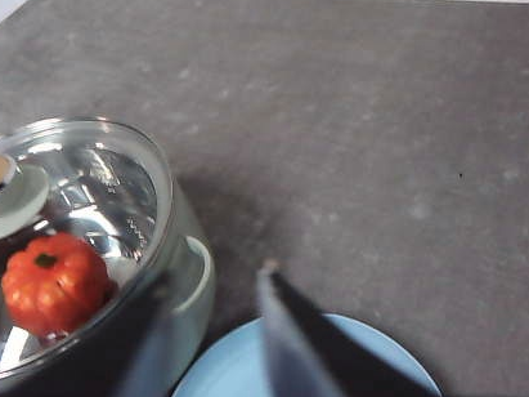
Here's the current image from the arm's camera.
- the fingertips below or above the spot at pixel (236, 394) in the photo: above
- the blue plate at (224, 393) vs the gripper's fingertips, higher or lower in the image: lower
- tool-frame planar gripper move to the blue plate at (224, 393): right 0.5 cm, down 24.5 cm
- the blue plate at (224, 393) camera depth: 44.3 cm
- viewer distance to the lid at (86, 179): 51.4 cm
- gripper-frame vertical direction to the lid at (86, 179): down
